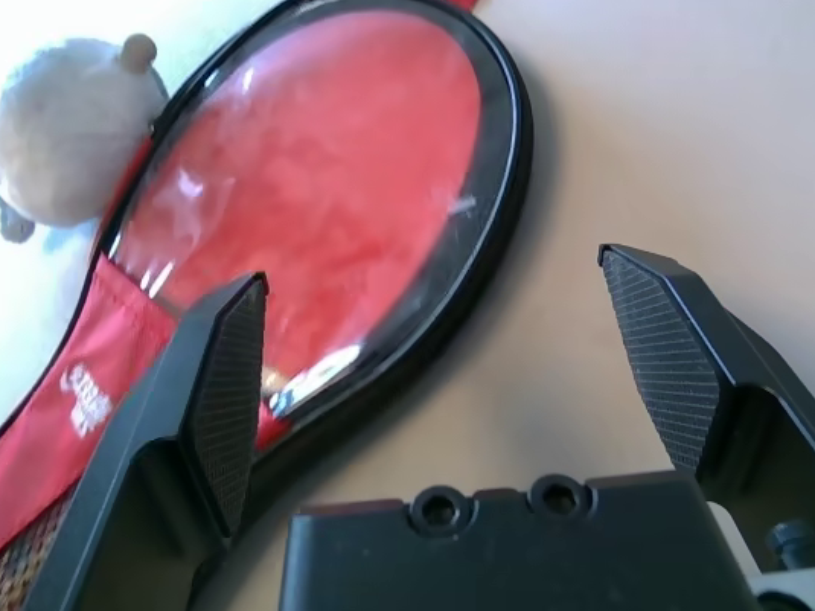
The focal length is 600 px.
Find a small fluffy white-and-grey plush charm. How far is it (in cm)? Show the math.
Pixel: (78, 107)
Edges: (50, 46), (100, 214)
Size in the image = √((100 - 50)² + (214 - 46)²) = 175 px
True size ≈ 7.8 cm
Depth = focal length · true size / size in the image = 600 · 7.8 / 175 = 26.7 cm
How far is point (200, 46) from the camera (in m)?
0.317
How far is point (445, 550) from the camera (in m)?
0.059
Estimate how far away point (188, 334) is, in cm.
10.2
